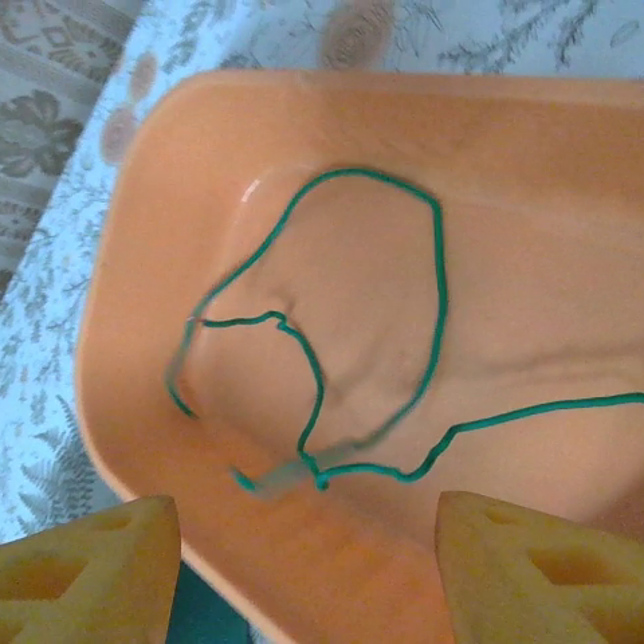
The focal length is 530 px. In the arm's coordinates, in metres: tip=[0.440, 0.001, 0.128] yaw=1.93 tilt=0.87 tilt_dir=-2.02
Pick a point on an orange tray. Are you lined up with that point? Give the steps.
Orange tray: at (130, 403)
Going straight down, the gripper lands at: (508, 461)
Error right in the picture ≈ -0.150 m
Error up in the picture ≈ 0.021 m
Picture right, in the arm's axes = (cos(yaw), sin(yaw)) = (cos(1.93), sin(1.93)) = (-0.352, 0.936)
Picture up, in the arm's axes = (-sin(yaw), cos(yaw)) = (-0.936, -0.352)
Move = error right × picture right + error up × picture up = -0.150 × (-0.352, 0.936) + 0.021 × (-0.936, -0.352) = (0.033, -0.148) m
New position = tip + move = (0.440, 0.001) + (0.033, -0.148) = (0.473, -0.147) m
Distance to move = √(0.033² + (-0.148)²) = 0.152 m
Lined up (within 0.02 m)? 0.152 ≥ 0.02, so no
